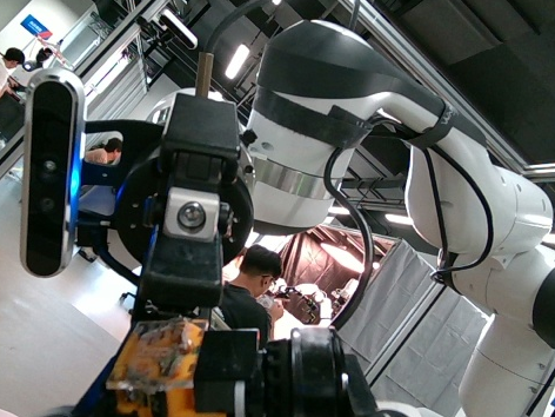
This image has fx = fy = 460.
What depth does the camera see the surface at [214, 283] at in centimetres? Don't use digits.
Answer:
Fourteen centimetres.
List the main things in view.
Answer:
A white robot arm with black cables, a black gripper assembly with a camera, a few people, grey curtains and ceiling lights are in view.
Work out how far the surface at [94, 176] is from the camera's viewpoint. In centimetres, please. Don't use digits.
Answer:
Twenty centimetres.
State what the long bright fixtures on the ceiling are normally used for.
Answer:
Lighting the room
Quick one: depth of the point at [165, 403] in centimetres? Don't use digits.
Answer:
Eleven centimetres.
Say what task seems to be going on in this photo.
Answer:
People working with robot arms in a lab
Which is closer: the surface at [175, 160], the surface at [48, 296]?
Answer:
The surface at [175, 160].
